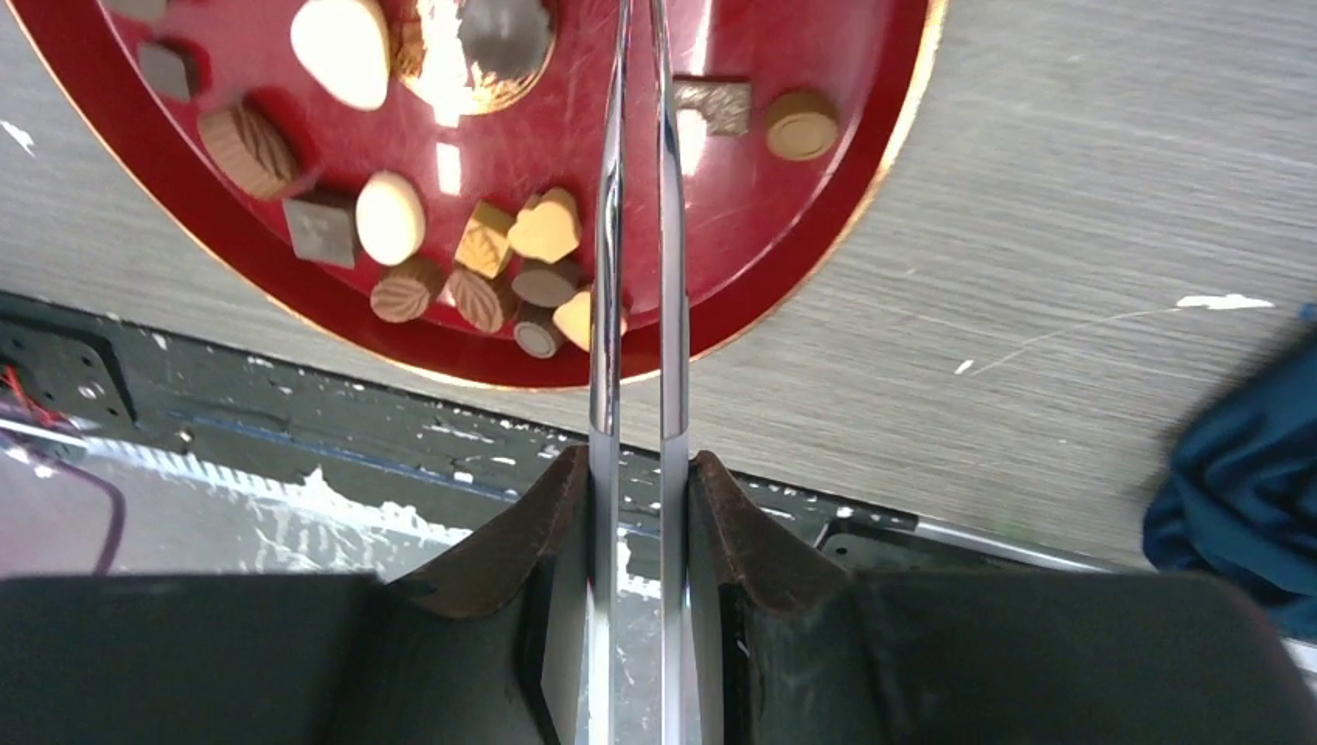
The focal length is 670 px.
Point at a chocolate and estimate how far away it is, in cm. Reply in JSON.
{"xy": [409, 287], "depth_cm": 28.8}
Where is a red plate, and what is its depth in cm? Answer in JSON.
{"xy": [775, 208], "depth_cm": 25.1}
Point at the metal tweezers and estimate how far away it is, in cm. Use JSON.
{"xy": [601, 457], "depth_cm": 13.3}
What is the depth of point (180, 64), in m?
0.25
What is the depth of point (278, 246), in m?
0.30
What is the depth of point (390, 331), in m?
0.31
